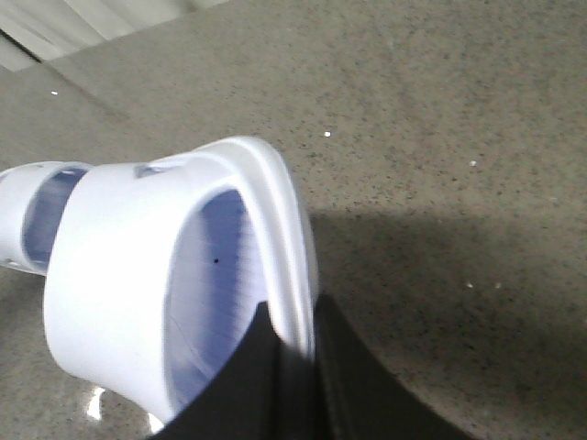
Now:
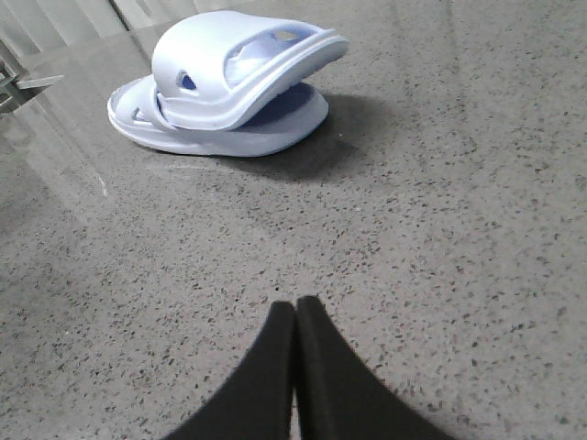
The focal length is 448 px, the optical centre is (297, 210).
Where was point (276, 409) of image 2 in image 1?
on the gripper
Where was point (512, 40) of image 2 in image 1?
[437, 153]
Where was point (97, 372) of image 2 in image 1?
out of view
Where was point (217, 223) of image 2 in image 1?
hidden
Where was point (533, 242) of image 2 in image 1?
out of view
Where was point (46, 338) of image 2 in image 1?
out of view
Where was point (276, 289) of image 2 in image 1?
out of view
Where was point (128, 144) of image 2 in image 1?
hidden
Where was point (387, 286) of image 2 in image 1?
out of view
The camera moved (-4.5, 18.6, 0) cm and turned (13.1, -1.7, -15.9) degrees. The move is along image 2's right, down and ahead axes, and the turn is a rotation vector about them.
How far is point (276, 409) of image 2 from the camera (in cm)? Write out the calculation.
Same point in image 1: it moves with the camera, so can't triangulate
Depth ≈ 6.8 cm
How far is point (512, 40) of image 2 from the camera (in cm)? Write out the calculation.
Same point in image 1: (437, 153)
Lens distortion: small
With the camera's turn undone = (437, 153) rotated by (-13.1, 1.7, 15.9) degrees = (449, 298)
Shift in y = 298 - 40 = 258 px
Pixels from centre = 298 - 210 = 88 px
Depth = (focal length * move down - pixels from centre * move ahead) / shift = (448 * 18.6 - 88 * 0) / 258 = (8332.8 - 0) / 258 = 8332.8 / 258 = 32.3 cm
